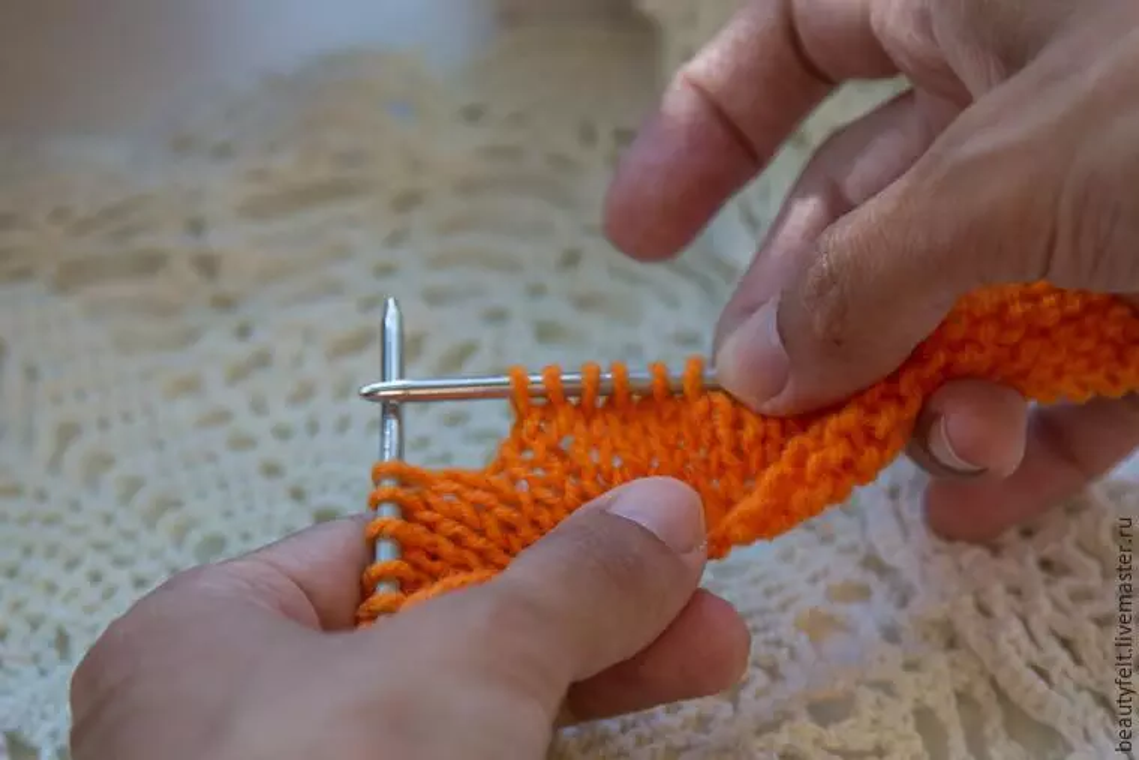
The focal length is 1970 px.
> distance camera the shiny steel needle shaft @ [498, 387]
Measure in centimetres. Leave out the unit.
34.9
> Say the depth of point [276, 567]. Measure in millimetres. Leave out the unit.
322
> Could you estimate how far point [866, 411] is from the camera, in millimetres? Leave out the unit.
340
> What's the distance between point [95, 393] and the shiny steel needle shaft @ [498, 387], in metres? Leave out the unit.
0.103
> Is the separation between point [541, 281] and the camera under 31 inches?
yes
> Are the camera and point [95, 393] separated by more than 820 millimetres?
no
